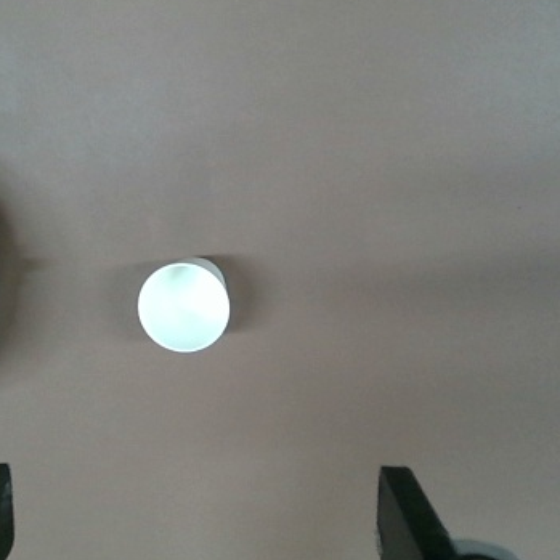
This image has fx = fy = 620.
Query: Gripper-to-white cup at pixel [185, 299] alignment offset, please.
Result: Left by 3.1 cm; up by 0.3 cm.
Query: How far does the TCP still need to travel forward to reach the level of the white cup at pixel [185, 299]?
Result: 35.4 cm.
